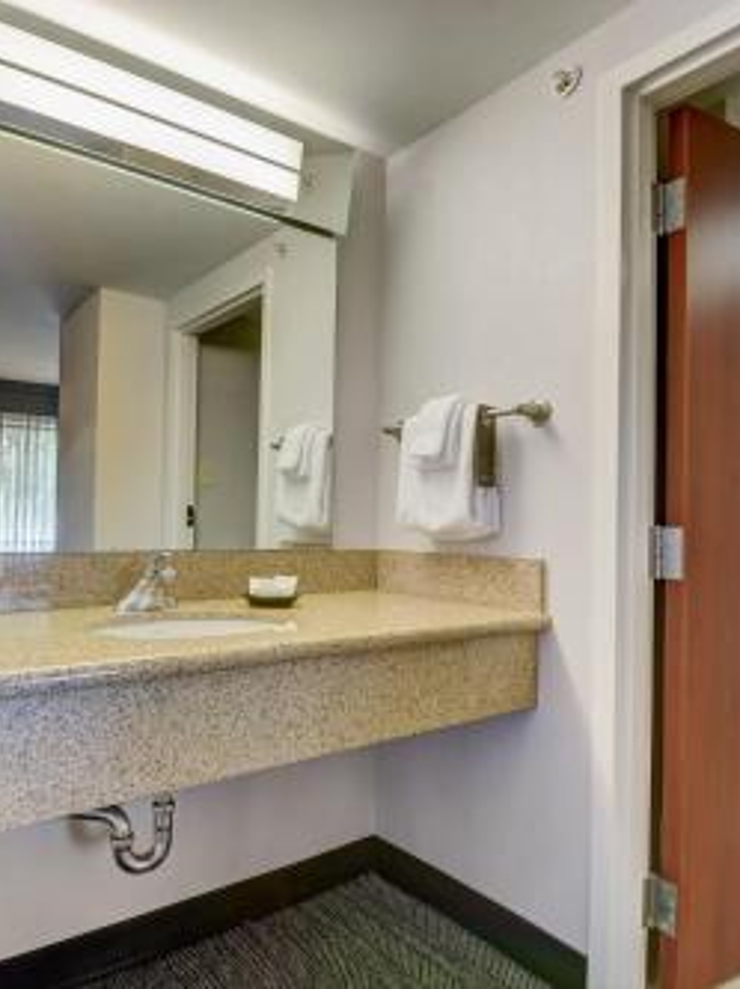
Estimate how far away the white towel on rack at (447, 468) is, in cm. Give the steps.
Opposite edges: (449, 395), (449, 542)
Actual span ≈ 34.1 cm
Span in pixels = 542 - 395 = 147 px
Focal length ≈ 710 px
Distance = focal length * actual span / span in pixels = 710 * 34.1 / 147 = 164.7 cm
